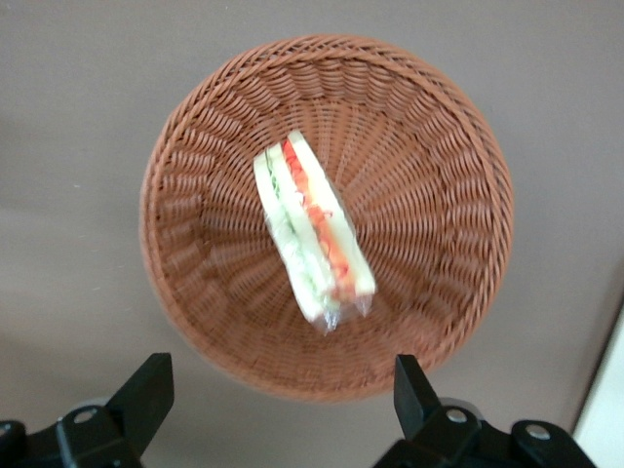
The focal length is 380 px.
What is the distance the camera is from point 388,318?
0.352m

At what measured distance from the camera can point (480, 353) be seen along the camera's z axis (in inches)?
14.72

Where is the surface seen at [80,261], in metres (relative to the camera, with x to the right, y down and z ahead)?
(-0.224, 0.022, 0.359)

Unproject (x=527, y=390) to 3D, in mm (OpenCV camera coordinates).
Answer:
(217, 154, 381)

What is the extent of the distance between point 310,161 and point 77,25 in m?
0.239

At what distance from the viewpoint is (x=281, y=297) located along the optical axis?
35.3 centimetres

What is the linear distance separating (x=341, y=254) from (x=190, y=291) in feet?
0.526

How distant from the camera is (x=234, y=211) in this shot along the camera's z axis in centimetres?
33.9

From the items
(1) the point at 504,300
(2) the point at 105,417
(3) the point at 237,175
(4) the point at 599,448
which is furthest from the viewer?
(4) the point at 599,448

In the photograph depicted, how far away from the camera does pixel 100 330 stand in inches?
14.71

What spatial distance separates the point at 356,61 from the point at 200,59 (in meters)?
0.138

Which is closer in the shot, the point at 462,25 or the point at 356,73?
the point at 356,73

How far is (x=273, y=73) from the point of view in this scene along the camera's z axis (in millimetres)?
285

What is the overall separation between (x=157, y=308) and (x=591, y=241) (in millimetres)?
416

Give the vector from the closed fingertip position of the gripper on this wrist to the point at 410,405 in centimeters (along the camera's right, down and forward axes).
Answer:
(4.3, 0.1, -4.2)

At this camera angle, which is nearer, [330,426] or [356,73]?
[356,73]

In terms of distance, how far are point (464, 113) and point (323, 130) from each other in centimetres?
11.4

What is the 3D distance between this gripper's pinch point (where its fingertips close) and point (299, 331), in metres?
0.196

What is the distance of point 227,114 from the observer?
0.988 ft

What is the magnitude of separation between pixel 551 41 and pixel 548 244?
0.175 metres

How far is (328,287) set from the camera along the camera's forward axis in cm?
22.7

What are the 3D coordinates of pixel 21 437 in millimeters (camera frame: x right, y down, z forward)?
(-80, 54, 103)

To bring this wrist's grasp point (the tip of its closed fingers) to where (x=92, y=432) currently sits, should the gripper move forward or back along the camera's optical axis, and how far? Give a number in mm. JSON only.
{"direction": "back", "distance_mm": 66}

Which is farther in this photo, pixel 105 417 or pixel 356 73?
pixel 356 73

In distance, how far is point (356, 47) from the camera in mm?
270

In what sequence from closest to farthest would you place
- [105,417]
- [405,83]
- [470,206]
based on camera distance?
[105,417] → [405,83] → [470,206]

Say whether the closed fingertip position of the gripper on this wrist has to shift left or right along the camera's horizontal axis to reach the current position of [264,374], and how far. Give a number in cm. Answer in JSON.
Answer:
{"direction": "left", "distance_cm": 3.1}
